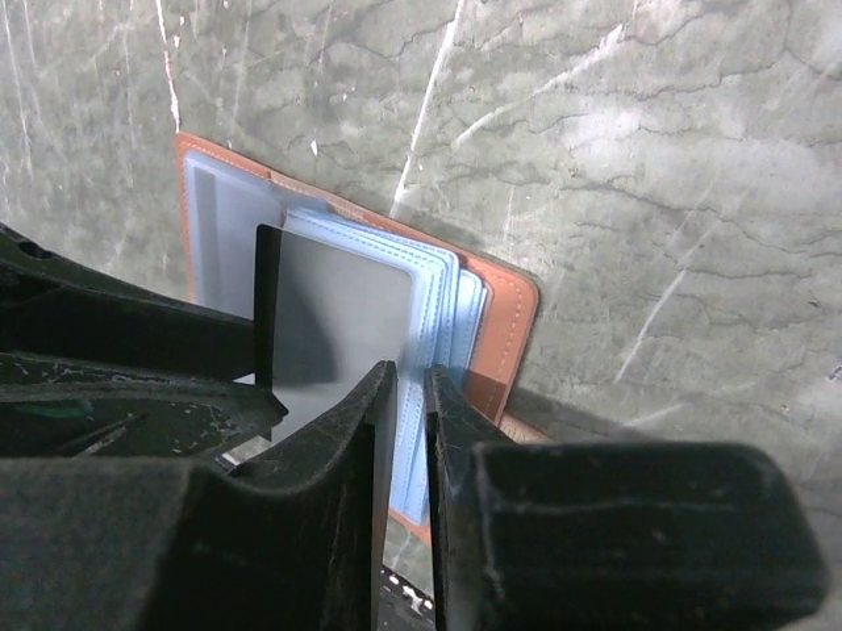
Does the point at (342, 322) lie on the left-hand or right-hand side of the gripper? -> Left
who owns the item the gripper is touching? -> Can't tell who owns it from this photo.
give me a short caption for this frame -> Gripper handling an open wallet
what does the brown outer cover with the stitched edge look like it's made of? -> leather or faux leather
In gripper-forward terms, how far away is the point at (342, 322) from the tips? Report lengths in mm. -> 16mm
